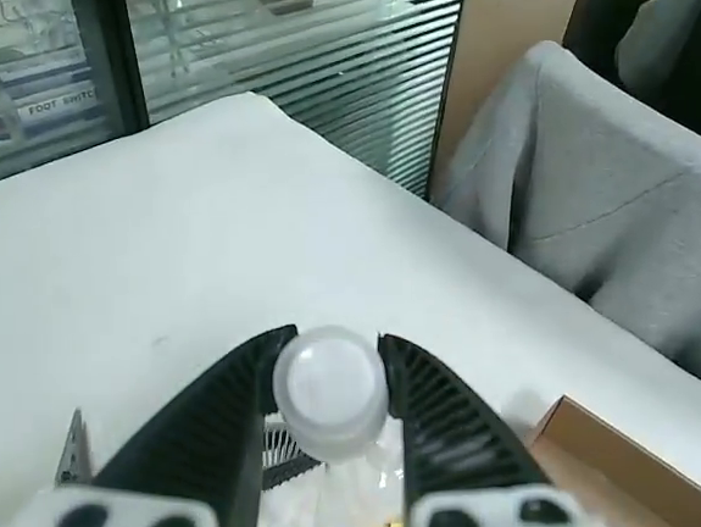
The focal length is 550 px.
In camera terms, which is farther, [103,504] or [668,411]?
[668,411]

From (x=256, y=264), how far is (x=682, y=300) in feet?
1.286

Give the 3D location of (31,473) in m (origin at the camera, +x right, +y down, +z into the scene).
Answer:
(-0.234, 0.154, 0.408)

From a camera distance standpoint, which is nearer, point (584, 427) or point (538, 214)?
point (584, 427)

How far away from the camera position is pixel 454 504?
0.079m

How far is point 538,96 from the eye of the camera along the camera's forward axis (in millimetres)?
502

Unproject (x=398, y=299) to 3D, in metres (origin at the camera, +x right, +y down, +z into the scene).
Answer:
(0.047, 0.036, 0.544)

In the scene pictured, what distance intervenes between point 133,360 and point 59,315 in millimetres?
88

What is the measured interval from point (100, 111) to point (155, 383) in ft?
1.317

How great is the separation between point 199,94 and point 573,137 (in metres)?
0.530

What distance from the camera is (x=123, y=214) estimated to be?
1.977 feet

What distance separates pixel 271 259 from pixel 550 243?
285 millimetres

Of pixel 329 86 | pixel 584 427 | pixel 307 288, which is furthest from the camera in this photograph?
pixel 329 86

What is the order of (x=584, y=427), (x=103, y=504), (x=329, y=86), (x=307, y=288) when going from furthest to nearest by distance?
(x=329, y=86)
(x=307, y=288)
(x=584, y=427)
(x=103, y=504)

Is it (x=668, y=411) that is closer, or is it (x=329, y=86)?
(x=668, y=411)

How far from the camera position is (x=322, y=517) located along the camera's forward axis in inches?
15.83

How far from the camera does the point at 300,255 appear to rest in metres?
0.578

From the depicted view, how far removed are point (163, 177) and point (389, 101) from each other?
0.592 meters

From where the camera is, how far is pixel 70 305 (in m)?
0.515

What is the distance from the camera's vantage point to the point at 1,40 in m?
0.585

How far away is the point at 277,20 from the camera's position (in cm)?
82.0

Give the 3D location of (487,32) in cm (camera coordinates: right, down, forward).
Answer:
(25.3, -42.8, 101.3)

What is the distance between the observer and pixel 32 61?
616 mm
